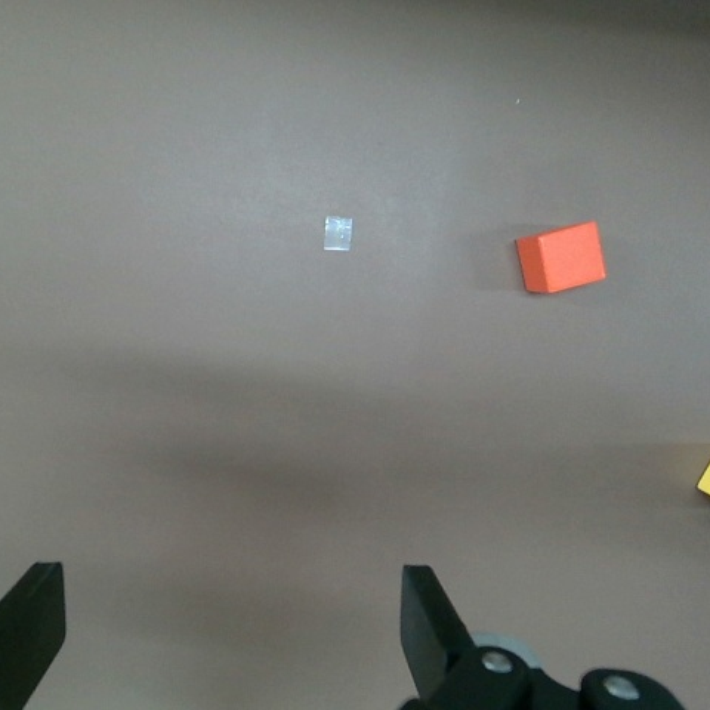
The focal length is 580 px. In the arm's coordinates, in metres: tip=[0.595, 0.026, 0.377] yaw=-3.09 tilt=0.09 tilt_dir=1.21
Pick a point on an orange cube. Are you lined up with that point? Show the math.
Orange cube: pixel (559, 259)
Spot straight below the gripper: (275, 356)
Offset right in the image ≈ 0.244 m
Offset up in the image ≈ 0.088 m
Image right, in the arm's axes = (cos(yaw), sin(yaw)) = (cos(-3.09), sin(-3.09)) = (-0.999, -0.052)
Image up, in the arm's axes = (-sin(yaw), cos(yaw)) = (0.052, -0.999)
Move = offset right × image right + offset up × image up = 0.244 × (-0.999, -0.052) + 0.088 × (0.052, -0.999) = (-0.239, -0.101) m
Target = tip + move = (0.595, 0.026) + (-0.239, -0.101) = (0.356, -0.075) m
Length of the move = √((-0.239)² + (-0.101)²) = 0.259 m
Lined up (within 0.02 m)? 0.259 ≥ 0.02, so no
